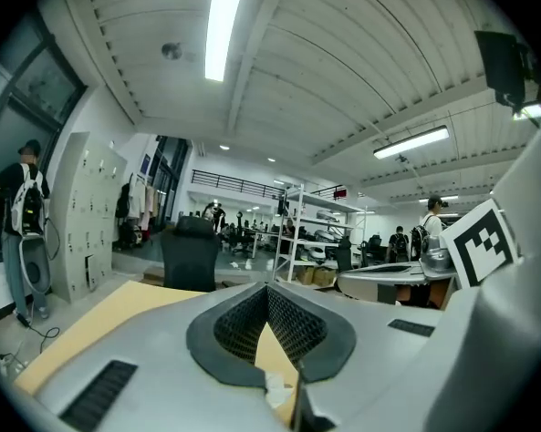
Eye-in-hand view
As seen in the photo, which lies farther from the camera: the point at (275, 128) or the point at (211, 159)? Reply in plain English.
Answer: Of the point at (275, 128) and the point at (211, 159), the one with the larger depth is the point at (211, 159).
Range to the point at (348, 155)? Reply in plain English.
Answer: From where the picture was taken, the point at (348, 155) is about 2.50 metres away.
At what distance from the camera does the point at (369, 159) appear? Reply in plain English.
Answer: The distance between the lens and the point at (369, 159) is 2.44 metres.
Compare the depth of the point at (249, 256) and the point at (335, 107). Which is farther? Reply in plain English.
Answer: Between the point at (249, 256) and the point at (335, 107), the one lying at greater depth is the point at (249, 256).
Depth reading at the point at (308, 236)? Reply in plain English.
Answer: The estimated depth of the point at (308, 236) from the camera is 2.48 metres.
Tell me the distance between the point at (369, 159) and the point at (348, 155). Reply in plain English.
Answer: The straight-line distance between the point at (369, 159) and the point at (348, 155) is 0.50 metres.
What is the Euclidean distance between the point at (275, 128) and the point at (335, 107)? Reply in plain English.
Answer: The vector from the point at (275, 128) to the point at (335, 107) has a length of 1.02 metres.
